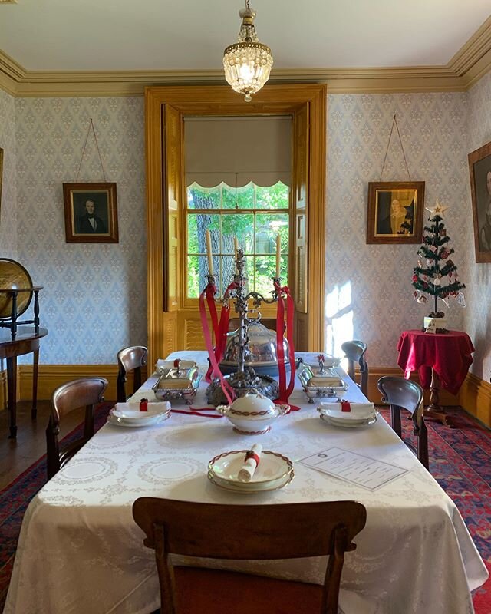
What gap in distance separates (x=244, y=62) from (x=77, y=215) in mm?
2897

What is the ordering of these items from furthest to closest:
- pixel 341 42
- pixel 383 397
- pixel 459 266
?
pixel 459 266 > pixel 341 42 > pixel 383 397

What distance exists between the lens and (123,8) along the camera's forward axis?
3.37 m

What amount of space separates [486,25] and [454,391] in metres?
2.91

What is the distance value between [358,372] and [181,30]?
343 centimetres

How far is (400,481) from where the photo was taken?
1317mm

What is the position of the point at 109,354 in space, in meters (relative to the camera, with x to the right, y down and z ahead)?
(-1.42, 0.50, 4.84)

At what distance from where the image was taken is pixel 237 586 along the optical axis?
122 cm

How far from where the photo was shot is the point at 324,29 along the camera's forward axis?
368 cm

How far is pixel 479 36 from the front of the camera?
3.76 m

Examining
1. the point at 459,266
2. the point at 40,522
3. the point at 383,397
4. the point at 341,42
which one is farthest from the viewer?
the point at 459,266

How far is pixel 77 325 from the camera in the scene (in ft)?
15.8

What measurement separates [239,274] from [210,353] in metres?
0.37

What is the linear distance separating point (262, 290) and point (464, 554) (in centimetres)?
388

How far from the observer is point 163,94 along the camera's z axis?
4508 mm

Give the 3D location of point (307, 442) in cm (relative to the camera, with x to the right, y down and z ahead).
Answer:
(22, 48, 164)

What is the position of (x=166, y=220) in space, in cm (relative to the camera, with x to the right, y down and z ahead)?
(-76, -84, 452)

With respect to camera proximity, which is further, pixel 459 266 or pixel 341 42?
pixel 459 266

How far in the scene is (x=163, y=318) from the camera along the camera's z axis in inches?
183

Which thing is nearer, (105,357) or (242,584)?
(242,584)

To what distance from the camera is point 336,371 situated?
260 centimetres

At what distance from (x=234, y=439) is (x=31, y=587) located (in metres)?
0.74
